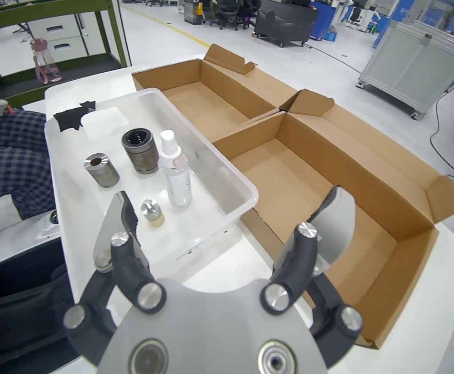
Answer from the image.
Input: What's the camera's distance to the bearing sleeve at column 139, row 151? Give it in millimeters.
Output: 278 mm
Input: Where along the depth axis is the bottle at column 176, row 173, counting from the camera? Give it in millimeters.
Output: 218 mm
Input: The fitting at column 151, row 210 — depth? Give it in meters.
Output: 0.240 m
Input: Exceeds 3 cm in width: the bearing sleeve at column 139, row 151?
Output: Yes
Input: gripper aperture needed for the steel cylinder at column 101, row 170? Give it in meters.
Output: 0.038 m
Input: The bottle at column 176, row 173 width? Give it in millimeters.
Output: 33 mm
